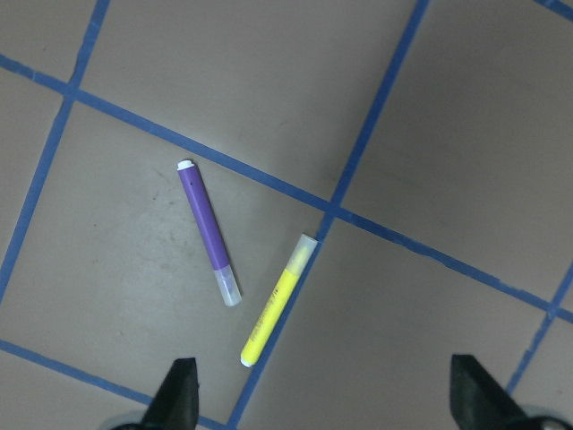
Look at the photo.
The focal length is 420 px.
The side-to-side move that centers the gripper on the yellow pen at 287,281 is 1.5 cm to the left.
Along the gripper's pointing direction, the yellow pen at 287,281 lies ahead of the fingertips by 21.2 cm.
